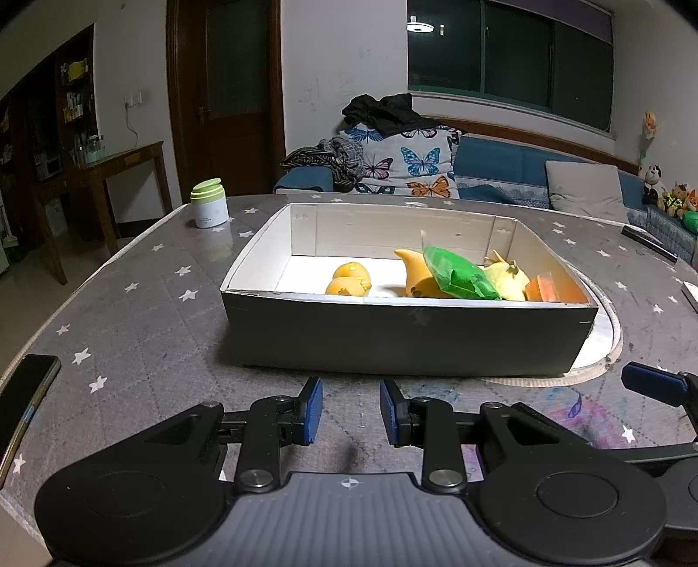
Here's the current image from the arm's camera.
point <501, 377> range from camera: 0.23 metres
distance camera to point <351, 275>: 0.29 metres
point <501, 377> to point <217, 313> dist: 0.27 metres
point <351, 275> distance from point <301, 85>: 1.93 metres
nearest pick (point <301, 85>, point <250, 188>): point <301, 85>
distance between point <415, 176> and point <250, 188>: 1.27 metres
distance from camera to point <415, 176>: 1.53 metres
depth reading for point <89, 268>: 1.88 metres
